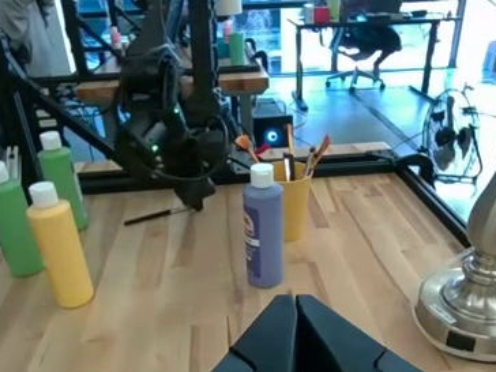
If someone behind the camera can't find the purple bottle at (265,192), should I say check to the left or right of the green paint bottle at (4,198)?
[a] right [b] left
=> a
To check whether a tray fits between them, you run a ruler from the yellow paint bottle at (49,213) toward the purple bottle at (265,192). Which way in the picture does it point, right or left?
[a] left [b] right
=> b
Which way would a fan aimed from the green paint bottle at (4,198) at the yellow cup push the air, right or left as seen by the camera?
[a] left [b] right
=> b
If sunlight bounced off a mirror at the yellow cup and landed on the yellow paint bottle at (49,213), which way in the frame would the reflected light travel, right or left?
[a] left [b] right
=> a
